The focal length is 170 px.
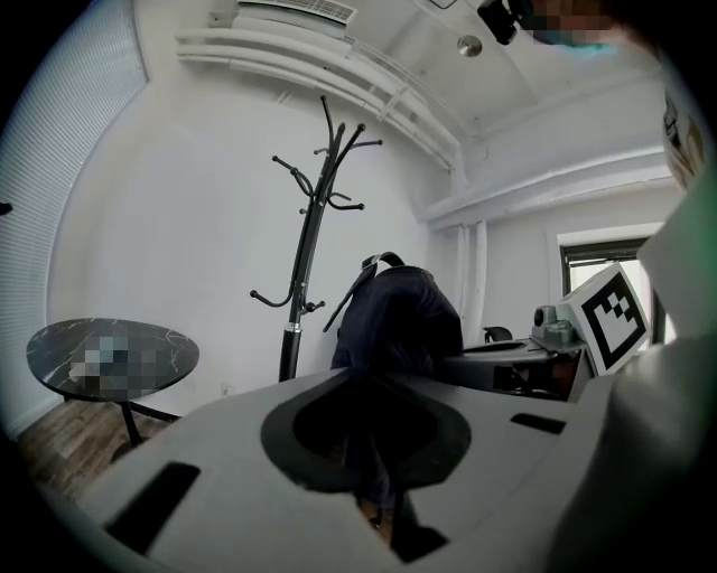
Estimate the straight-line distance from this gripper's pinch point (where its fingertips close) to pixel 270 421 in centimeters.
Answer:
7.6

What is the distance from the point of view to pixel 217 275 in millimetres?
814

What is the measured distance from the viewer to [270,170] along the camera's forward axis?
957 mm

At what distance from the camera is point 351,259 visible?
1246 mm

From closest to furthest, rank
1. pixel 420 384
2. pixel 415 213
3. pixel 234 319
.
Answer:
pixel 420 384
pixel 234 319
pixel 415 213

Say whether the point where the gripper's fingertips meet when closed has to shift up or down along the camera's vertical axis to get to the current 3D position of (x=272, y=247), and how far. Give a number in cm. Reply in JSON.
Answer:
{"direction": "up", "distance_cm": 28.9}

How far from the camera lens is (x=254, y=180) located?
2.985 ft

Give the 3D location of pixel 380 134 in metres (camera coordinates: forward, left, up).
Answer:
(1.430, -0.223, 1.593)

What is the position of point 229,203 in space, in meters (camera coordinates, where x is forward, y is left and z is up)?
(0.835, 0.805, 0.511)

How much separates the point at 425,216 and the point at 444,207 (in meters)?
0.226

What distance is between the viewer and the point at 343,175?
1.223 m

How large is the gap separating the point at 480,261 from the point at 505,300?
403 mm

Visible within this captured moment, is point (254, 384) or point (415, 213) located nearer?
point (254, 384)

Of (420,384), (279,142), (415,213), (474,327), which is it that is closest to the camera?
(420,384)

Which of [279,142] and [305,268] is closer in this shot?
[305,268]

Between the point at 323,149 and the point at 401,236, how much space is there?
42.58 inches

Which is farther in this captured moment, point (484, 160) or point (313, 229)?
point (484, 160)

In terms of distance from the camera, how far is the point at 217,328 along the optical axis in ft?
2.636

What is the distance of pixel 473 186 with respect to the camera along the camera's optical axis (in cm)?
117.8

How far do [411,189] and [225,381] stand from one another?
226.3cm

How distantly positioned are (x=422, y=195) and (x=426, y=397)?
6.769 feet

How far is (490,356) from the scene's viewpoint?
111mm

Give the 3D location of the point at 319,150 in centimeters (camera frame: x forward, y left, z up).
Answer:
(60.3, 16.9, 58.0)

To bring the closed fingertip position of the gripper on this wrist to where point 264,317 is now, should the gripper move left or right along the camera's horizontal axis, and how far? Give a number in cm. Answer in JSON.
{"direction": "left", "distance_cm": 58.4}

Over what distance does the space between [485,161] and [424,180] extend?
716mm

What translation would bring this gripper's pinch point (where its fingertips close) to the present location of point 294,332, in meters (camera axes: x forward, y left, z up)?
(0.328, 0.186, -0.077)

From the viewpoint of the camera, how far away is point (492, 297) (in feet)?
4.023
